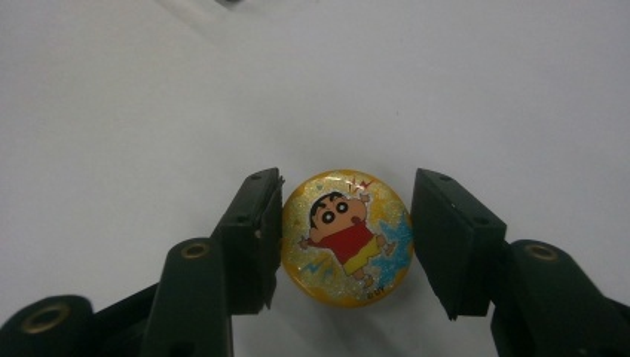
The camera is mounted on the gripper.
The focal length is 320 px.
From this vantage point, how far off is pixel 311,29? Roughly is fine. approximately 188 mm
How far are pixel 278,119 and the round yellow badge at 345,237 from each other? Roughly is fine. approximately 87 mm
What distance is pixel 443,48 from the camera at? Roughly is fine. approximately 184 mm
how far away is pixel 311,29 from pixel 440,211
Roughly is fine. approximately 148 mm
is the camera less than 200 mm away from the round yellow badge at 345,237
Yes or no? yes
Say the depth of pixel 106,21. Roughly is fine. approximately 186 mm
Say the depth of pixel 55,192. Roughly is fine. approximately 137 mm
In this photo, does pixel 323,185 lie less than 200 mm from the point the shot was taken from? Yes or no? yes
